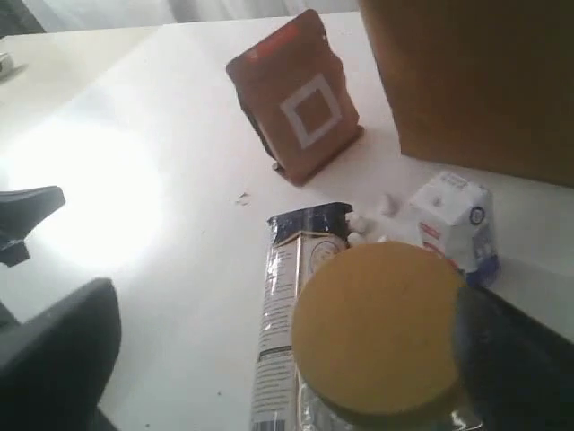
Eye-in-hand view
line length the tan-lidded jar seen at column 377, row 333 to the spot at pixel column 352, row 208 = 0.282 meters
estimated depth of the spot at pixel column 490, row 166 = 0.450 meters
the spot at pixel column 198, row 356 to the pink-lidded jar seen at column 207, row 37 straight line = pink-lidded jar not found
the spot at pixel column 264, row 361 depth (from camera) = 0.381 meters
